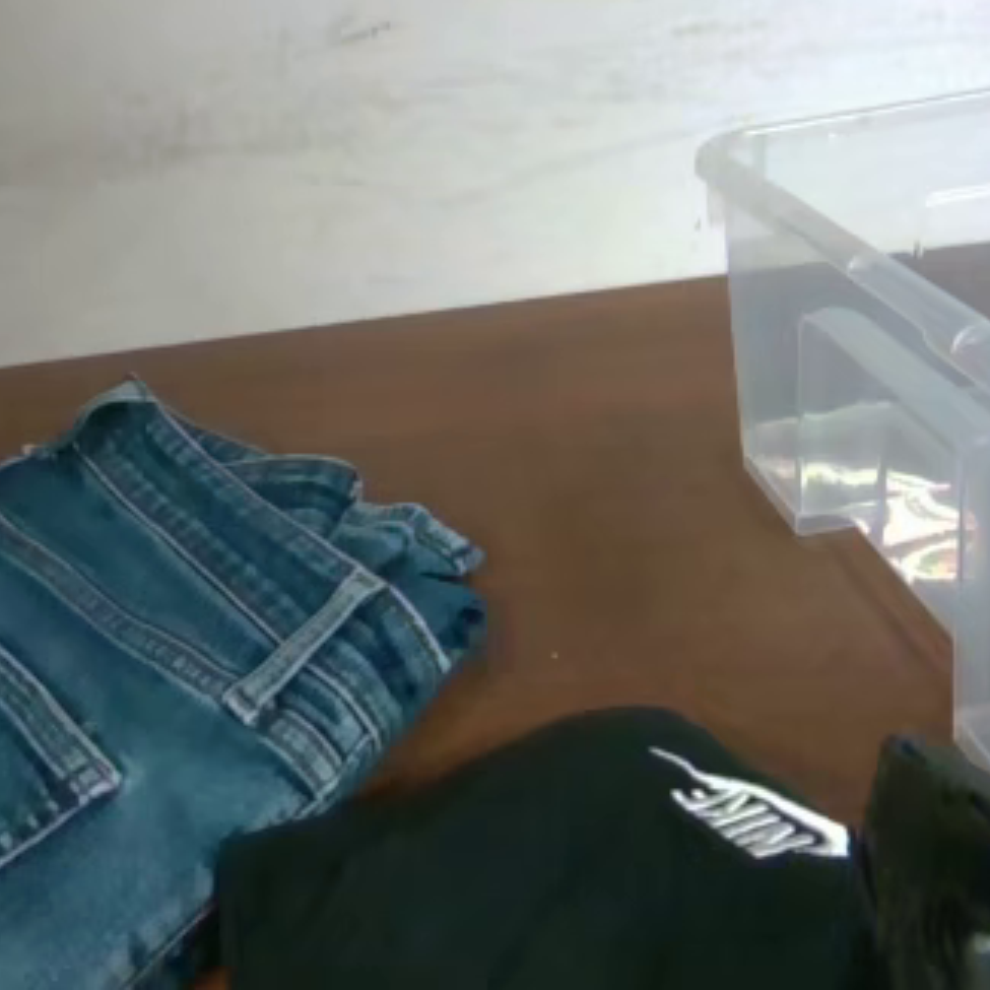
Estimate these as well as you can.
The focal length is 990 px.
Judging sizes from this photo as if everything were the same distance away, would you underestimate or overestimate the size of the white logo at (x=766, y=823) relative to the pocket denim at (x=135, y=641)? overestimate
If the white logo at (x=766, y=823) and the pocket denim at (x=135, y=641) swapped places, which one would move leftward in the picture, the pocket denim at (x=135, y=641) or the white logo at (x=766, y=823)? the white logo
Seen from the reverse side of a transparent slide of this photo, which side of the pocket denim at (x=135, y=641) is the white logo at (x=766, y=823) on: left or right? left
